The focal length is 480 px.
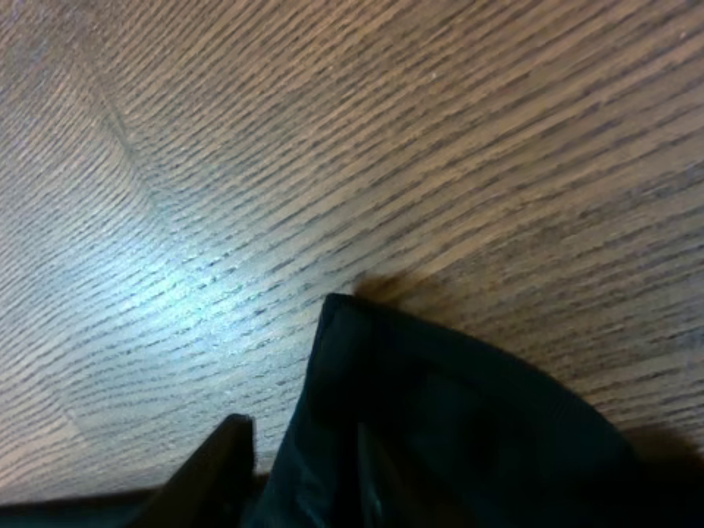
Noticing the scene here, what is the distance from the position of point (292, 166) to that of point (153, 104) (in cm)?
4.3

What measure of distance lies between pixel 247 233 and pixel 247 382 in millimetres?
40

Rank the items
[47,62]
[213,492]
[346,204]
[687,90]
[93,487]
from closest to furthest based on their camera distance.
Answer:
[213,492], [687,90], [346,204], [47,62], [93,487]

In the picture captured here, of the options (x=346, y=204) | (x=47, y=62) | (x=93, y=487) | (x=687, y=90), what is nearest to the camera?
(x=687, y=90)

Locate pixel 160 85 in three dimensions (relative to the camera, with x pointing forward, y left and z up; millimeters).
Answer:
(116, 49, 45)

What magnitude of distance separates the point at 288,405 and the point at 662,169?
0.095 meters

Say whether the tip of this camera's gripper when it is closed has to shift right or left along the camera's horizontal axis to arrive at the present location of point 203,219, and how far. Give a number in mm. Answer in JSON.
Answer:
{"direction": "left", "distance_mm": 29}

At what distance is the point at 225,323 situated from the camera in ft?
0.408

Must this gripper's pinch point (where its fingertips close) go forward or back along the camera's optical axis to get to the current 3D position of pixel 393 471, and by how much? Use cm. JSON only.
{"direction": "back", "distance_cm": 2.6}

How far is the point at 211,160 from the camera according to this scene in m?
0.116

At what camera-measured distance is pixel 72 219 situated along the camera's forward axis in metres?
0.135

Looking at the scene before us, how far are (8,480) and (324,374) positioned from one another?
0.157m

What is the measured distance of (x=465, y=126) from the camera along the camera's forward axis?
0.096m

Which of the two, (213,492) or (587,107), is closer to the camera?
(213,492)

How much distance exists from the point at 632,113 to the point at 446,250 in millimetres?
40

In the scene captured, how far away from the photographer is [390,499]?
6.6 centimetres

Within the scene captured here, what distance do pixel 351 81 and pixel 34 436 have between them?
0.166 metres

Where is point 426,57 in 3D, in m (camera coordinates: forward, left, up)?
(0.096, -0.014, 0.041)

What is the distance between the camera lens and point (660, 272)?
0.091 meters

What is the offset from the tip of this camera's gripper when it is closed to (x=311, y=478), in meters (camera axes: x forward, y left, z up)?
(0.012, 0.000, -0.014)

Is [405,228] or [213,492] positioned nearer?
[213,492]

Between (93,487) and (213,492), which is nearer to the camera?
(213,492)

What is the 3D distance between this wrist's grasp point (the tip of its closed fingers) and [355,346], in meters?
0.023

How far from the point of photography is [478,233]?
0.099 metres

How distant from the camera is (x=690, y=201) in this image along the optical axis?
87 millimetres

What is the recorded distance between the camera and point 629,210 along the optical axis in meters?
0.090

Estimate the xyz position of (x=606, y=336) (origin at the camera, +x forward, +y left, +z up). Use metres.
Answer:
(0.096, -0.048, -0.014)
